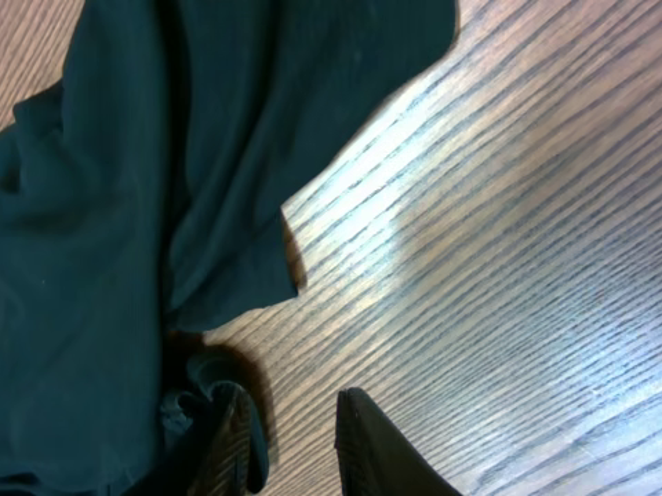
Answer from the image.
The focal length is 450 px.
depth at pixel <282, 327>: 9 inches
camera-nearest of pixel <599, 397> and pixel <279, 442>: pixel <599, 397>
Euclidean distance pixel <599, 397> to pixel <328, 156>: 6 inches
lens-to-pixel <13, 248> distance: 9 inches
